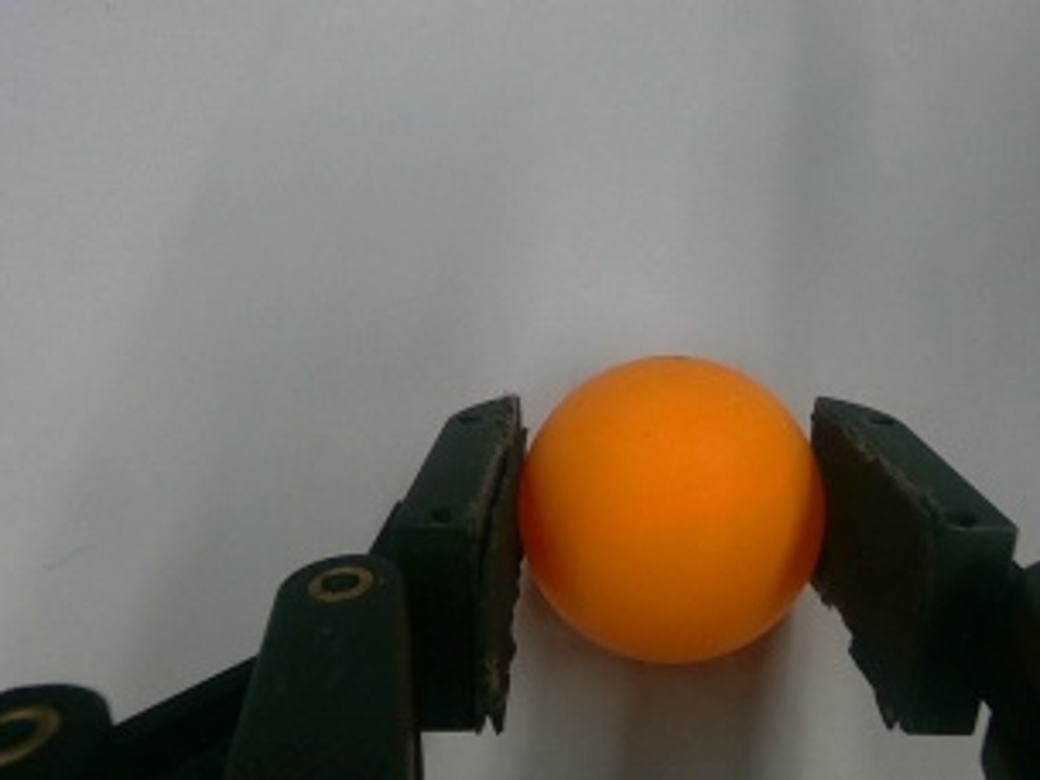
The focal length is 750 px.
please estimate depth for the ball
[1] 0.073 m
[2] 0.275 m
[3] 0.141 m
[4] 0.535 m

1

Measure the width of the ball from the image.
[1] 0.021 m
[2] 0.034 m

2

